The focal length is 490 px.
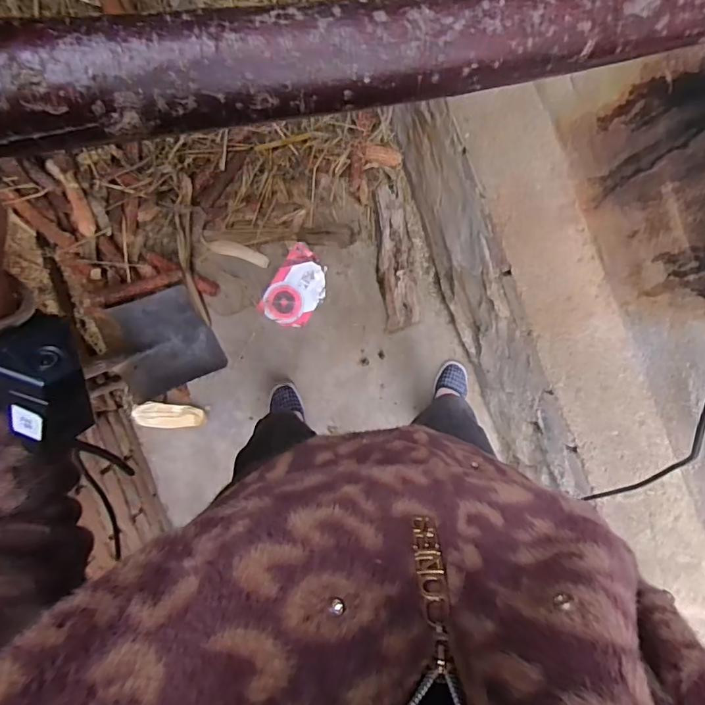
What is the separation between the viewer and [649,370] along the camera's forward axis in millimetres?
787

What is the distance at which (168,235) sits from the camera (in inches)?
45.45

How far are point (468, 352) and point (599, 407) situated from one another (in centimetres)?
39.3

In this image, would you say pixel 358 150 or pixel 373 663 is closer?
pixel 373 663

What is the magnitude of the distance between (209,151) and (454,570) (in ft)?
3.484

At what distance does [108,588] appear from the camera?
7.87 inches

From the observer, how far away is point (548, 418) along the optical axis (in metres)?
0.955

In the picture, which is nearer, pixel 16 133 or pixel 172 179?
pixel 16 133

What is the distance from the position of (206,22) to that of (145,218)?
3.725ft

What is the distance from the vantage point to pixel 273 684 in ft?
0.582

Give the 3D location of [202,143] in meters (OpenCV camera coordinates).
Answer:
(-0.324, -0.452, 1.053)

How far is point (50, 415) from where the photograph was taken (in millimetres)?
204

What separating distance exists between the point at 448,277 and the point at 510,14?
1043 millimetres

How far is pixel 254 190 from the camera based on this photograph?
115.0 cm

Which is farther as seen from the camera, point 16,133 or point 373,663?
point 373,663

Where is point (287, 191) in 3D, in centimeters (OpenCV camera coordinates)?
(-15.6, -38.4, 115.8)

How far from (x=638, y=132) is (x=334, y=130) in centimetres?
67.8

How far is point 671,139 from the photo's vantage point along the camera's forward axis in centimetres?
59.2

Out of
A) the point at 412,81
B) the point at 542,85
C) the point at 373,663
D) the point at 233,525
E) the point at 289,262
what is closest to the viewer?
the point at 412,81

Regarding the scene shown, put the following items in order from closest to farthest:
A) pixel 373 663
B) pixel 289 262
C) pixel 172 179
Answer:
1. pixel 373 663
2. pixel 172 179
3. pixel 289 262

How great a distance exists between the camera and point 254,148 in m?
1.090

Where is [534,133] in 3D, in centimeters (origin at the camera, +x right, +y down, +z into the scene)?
(29.6, -35.6, 79.3)

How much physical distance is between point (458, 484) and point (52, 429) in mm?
208
